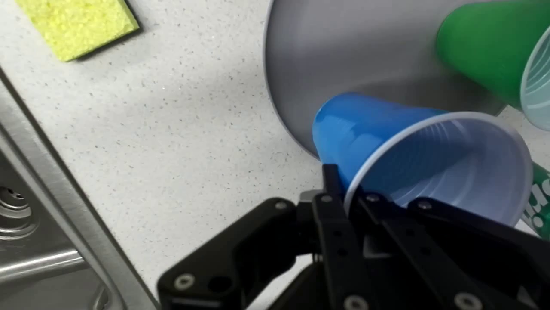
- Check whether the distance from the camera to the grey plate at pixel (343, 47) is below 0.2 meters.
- No
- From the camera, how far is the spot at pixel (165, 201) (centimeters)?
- 35.8 centimeters
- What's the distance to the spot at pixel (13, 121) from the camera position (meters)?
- 0.293 meters
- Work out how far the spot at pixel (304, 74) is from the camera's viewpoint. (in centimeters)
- 30.1 centimeters
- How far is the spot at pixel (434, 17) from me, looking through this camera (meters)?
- 0.289 meters
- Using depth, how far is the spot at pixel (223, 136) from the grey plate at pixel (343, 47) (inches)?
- 5.8 inches
